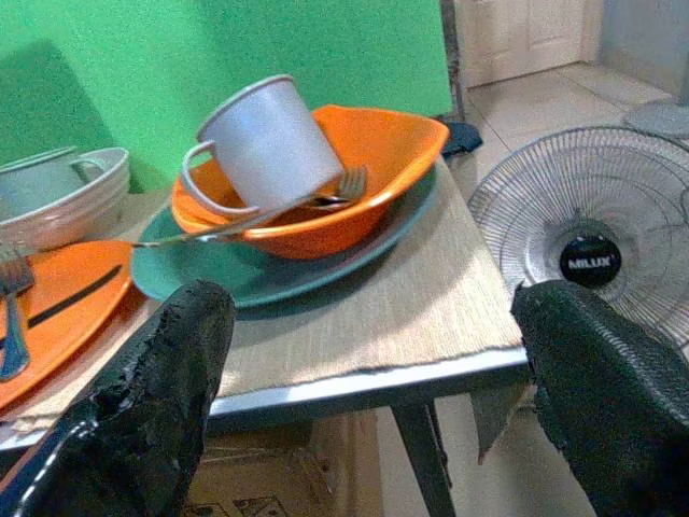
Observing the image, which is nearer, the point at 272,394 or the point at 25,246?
the point at 272,394

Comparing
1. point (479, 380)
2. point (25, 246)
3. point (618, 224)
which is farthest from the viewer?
point (618, 224)

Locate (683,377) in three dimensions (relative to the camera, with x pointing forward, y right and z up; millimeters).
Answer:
(63, 49, -17)

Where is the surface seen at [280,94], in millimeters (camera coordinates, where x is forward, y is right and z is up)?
(279, -40, 104)

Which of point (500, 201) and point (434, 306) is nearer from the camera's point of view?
point (434, 306)

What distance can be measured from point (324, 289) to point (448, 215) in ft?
0.33

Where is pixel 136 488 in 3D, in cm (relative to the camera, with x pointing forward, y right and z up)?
(6.0, -2.9, -3.2)

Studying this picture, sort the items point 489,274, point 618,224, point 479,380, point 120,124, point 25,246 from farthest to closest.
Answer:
1. point 618,224
2. point 120,124
3. point 25,246
4. point 489,274
5. point 479,380

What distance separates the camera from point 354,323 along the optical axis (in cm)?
23.3

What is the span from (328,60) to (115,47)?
0.707 feet

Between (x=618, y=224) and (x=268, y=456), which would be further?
(x=618, y=224)

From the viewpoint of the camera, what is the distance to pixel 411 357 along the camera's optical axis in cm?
20.5

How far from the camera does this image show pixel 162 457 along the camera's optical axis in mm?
64

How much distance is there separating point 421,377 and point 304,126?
17.5 cm

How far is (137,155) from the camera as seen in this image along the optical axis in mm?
500

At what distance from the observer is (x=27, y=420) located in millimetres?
231

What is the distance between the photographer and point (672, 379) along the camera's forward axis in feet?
0.20

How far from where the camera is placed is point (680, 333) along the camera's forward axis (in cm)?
76.7

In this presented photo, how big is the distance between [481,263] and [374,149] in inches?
5.40

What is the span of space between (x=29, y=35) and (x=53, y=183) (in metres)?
0.16

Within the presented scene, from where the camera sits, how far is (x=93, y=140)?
0.49 m

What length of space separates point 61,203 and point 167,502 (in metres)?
0.39

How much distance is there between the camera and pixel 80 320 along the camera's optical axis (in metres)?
0.30
